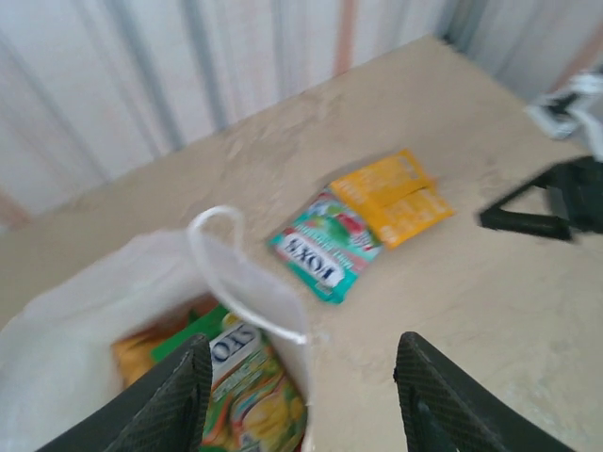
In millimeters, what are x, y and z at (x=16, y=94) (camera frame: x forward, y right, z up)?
(431, -333, 153)

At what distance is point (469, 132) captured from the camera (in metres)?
0.656

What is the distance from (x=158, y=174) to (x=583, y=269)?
0.668 meters

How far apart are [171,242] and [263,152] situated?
0.378 m

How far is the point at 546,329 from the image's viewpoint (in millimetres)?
486

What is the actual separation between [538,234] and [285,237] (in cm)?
30.5

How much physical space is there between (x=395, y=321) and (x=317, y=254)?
0.137 metres

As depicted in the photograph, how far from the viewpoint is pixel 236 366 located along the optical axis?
351 millimetres

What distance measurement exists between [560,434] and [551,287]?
0.612 ft

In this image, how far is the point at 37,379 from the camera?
26.2 cm

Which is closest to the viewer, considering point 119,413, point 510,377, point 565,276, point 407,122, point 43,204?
point 119,413

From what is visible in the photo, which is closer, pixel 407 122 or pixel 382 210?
pixel 382 210

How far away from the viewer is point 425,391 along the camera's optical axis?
7.5 cm

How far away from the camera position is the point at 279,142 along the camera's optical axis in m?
0.644

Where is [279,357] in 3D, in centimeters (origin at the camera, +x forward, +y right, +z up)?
(38.4, -1.9, -14.0)

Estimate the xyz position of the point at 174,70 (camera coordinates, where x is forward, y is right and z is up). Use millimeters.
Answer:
(522, -176, 220)

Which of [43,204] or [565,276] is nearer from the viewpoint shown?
[565,276]

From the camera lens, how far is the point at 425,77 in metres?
0.726

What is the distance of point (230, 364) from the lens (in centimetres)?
34.9

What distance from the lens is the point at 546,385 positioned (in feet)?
1.484

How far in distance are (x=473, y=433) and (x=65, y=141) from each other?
59.1cm

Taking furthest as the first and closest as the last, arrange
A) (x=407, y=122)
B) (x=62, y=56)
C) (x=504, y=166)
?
(x=407, y=122) > (x=504, y=166) > (x=62, y=56)

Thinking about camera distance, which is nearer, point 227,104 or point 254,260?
point 254,260
